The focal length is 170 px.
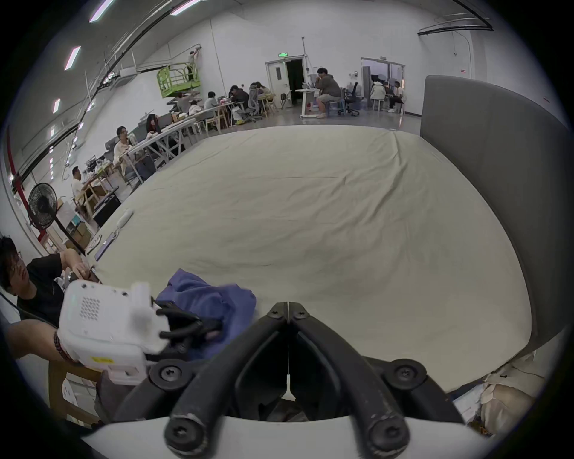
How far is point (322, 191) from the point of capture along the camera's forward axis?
0.497 metres

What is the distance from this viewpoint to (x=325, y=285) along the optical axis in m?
0.297

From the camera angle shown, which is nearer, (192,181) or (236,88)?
(192,181)

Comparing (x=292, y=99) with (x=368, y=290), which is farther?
(x=292, y=99)

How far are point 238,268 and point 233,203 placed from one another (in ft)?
0.811

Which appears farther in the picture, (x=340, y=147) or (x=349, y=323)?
(x=340, y=147)

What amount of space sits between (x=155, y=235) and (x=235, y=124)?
4914 millimetres

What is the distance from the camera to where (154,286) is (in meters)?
0.335

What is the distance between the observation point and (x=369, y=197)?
455 millimetres

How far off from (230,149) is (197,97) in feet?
24.815

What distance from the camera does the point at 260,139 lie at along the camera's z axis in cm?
100.0

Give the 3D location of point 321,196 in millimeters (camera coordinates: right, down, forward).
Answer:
(101, -96, 481)

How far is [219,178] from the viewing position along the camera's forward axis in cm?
67.3

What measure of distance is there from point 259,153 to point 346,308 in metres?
0.783

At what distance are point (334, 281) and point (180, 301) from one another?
0.959 ft

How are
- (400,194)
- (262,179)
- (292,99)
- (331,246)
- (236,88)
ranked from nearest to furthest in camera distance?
(331,246)
(400,194)
(262,179)
(236,88)
(292,99)

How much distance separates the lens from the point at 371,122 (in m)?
3.260

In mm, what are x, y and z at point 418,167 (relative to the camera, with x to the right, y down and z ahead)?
(566, -268, 558)

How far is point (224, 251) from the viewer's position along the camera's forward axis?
15.26 inches

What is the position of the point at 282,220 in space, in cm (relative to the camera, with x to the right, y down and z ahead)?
(-1.2, -2.3, 43.3)

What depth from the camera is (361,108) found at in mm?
4331

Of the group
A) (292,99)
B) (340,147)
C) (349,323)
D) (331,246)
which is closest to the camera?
(349,323)

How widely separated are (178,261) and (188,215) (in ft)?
0.628
